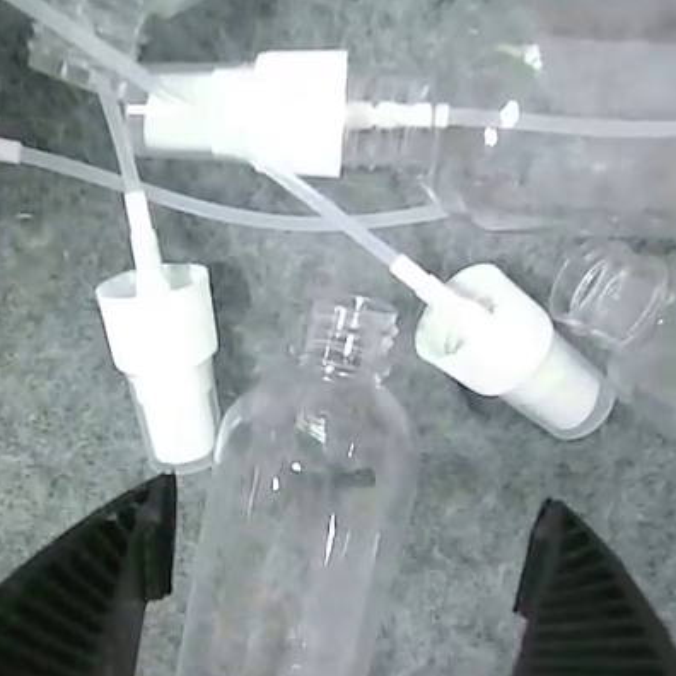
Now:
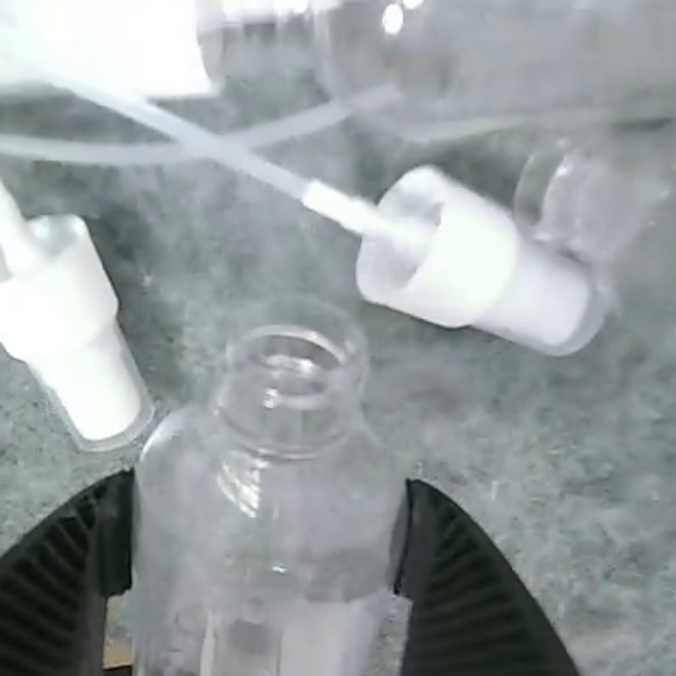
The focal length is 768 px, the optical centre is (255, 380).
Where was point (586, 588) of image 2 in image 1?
out of view
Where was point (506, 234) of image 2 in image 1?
[543, 323]
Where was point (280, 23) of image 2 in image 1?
[393, 133]
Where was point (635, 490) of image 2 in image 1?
hidden
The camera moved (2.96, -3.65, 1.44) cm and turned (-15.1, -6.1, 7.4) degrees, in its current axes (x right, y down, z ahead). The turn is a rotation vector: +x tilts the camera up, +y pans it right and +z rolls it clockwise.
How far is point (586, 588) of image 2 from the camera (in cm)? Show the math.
Same point in image 1: out of view, so can't triangulate
Estimated depth ≈ 18.8 cm
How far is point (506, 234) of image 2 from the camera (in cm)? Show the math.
Same point in image 1: (543, 323)
Lens distortion: small
Corrected for the turn = (543, 323) rotated by (15.1, 6.1, -7.4) degrees = (638, 54)
Disparity in y = 54 − 234 = -180 px
Pixels from centre = 54 − 380 = -326 px
Depth = (focal length × move down − pixels from centre × move ahead) ÷ disparity = (768 × (-3.65) − (-326) × 1.44) ÷ (-180) = (-2803.2 − (-469.44)) ÷ (-180) = -2333.76 ÷ (-180) = 13.0 cm
